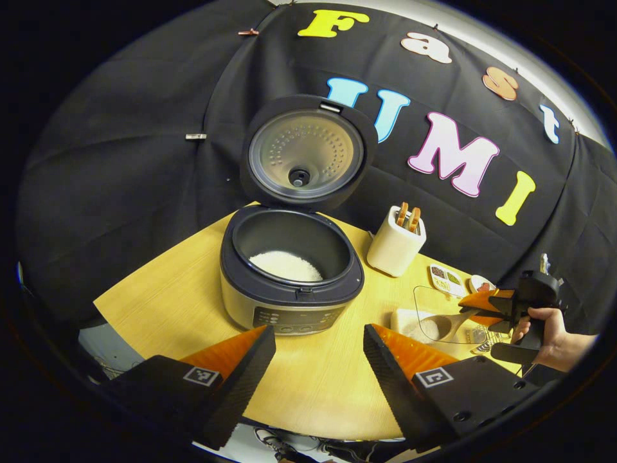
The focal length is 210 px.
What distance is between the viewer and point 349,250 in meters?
0.352

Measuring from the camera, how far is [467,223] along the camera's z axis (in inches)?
26.77

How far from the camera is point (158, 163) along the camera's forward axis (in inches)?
24.88

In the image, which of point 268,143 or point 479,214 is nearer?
point 268,143

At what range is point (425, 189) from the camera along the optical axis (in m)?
0.689

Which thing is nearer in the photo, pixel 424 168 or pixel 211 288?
pixel 211 288

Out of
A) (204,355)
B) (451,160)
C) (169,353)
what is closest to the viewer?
(204,355)

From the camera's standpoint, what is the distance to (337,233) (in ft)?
1.288

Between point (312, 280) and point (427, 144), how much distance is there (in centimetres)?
68.0

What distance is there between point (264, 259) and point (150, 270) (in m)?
0.273

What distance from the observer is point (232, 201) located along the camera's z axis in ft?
3.045

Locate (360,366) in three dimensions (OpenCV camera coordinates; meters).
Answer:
(0.093, 0.282, 0.293)

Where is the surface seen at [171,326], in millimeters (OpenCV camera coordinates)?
(-246, 186, 266)

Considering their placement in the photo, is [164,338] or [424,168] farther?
[424,168]

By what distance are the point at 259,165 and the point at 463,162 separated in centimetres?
74.1

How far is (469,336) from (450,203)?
22.48 inches

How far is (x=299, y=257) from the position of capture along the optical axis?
45.3 cm

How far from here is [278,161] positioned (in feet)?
1.162

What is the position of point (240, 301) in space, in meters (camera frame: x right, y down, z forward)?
(-0.091, 0.103, 0.246)

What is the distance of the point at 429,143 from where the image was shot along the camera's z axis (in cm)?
60.5

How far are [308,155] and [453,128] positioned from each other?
0.643 metres

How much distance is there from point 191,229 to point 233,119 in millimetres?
649

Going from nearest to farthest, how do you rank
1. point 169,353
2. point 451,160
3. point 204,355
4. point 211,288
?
point 204,355, point 169,353, point 211,288, point 451,160
